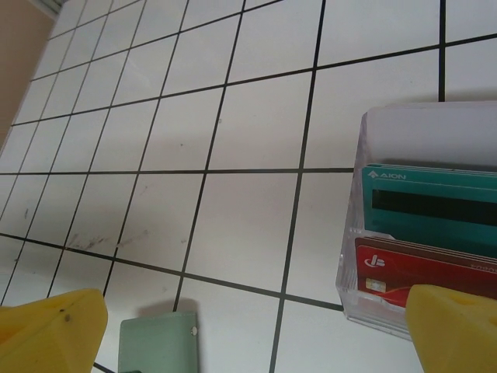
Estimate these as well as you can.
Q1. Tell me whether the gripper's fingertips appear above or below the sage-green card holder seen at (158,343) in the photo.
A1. above

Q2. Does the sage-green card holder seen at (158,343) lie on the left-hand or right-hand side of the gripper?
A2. left

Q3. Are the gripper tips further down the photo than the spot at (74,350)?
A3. no

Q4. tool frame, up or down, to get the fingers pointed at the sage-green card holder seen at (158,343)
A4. down

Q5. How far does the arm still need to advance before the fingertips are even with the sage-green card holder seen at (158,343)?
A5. ~9.6 centimeters

